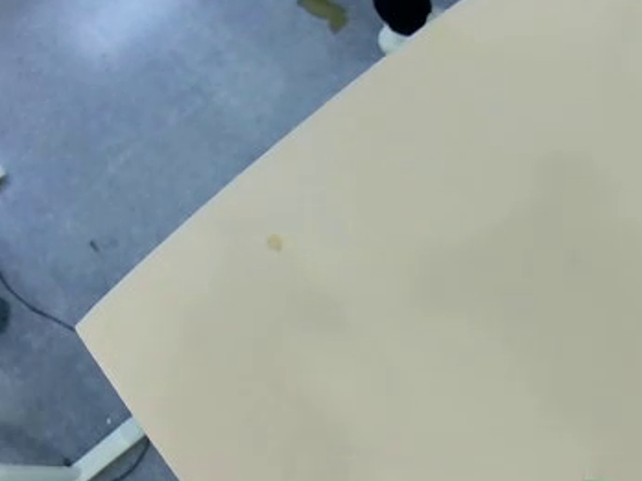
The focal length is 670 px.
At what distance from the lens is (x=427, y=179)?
77.1 centimetres

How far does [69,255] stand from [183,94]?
0.589m

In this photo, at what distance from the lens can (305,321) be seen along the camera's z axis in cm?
74.3

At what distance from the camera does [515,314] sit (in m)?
0.697

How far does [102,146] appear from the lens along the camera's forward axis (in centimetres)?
200.6

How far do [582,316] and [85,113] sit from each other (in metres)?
1.807

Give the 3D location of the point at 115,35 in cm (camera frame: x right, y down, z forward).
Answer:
(-70.7, -70.9, 216.1)

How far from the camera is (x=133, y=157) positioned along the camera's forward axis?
196.3cm

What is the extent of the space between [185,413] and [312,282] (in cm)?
20.9

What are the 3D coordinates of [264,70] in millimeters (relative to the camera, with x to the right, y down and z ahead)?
(-172, -509, 1964)

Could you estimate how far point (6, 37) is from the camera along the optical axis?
2.310 m

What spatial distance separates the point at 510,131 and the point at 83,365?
1.420 meters

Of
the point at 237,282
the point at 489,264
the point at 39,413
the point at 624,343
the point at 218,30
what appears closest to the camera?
the point at 624,343

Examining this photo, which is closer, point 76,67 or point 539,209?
point 539,209

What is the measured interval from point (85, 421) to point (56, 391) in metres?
0.134

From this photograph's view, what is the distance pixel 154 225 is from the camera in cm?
186.6

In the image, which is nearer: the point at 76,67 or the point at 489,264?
the point at 489,264

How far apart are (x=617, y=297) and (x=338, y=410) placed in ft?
1.080

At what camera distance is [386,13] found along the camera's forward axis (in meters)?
1.716

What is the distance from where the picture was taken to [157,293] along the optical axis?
31.22 inches

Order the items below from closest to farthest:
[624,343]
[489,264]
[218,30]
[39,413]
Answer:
[624,343]
[489,264]
[39,413]
[218,30]

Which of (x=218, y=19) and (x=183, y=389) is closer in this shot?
(x=183, y=389)

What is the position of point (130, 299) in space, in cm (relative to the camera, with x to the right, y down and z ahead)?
(-23.5, 6.8, 79.9)
